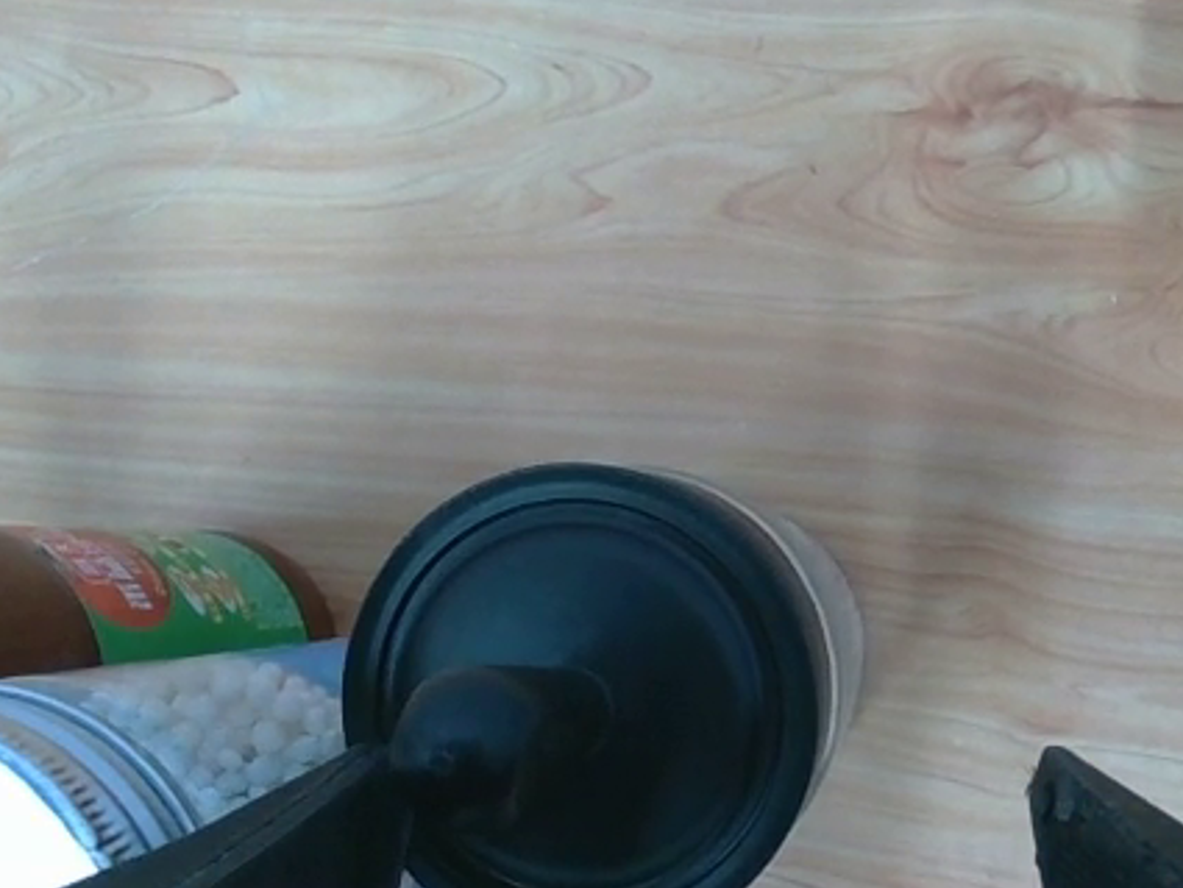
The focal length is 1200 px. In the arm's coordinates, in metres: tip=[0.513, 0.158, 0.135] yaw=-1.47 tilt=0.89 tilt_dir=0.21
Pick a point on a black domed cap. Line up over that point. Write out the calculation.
Black domed cap: at (580, 566)
Spot straight below the gripper: (707, 770)
Gap right in the image: about -0.015 m
Gap up in the image: about 0.025 m
Image right, in the arm's axes = (cos(yaw), sin(yaw)) = (cos(-1.47), sin(-1.47)) = (0.101, -0.995)
Image up, in the arm's axes = (-sin(yaw), cos(yaw)) = (0.995, 0.101)
Move = gap right * image right + gap up * image up = -0.015 * (0.101, -0.995) + 0.025 * (0.995, 0.101) = (0.023, 0.017) m
Goal = tip + move = (0.513, 0.158) + (0.023, 0.017) = (0.536, 0.175) m
Length of the move = sqrt(0.023^2 + 0.017^2) = 0.029 m
Lined up to begin with (within 0.02 m)? 0.029 >= 0.02, so no
